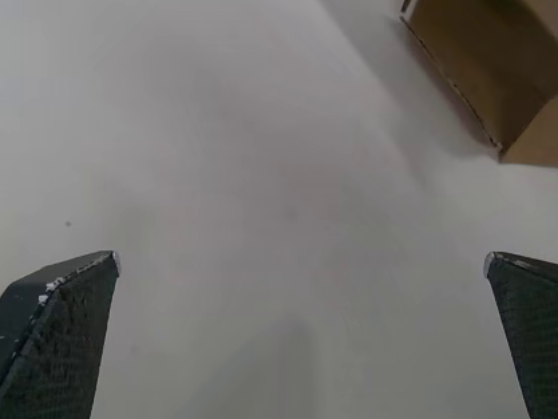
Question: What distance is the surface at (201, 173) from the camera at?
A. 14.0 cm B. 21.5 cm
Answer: A

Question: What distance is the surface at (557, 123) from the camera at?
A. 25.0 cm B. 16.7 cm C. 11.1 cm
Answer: B

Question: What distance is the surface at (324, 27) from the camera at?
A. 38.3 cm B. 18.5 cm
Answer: B

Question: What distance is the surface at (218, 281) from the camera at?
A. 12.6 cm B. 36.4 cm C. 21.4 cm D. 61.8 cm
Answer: A

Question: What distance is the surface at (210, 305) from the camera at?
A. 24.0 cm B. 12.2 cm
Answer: B

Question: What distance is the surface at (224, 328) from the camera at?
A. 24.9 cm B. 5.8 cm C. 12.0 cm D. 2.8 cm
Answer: C

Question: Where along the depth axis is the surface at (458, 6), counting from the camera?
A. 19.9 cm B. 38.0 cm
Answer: A

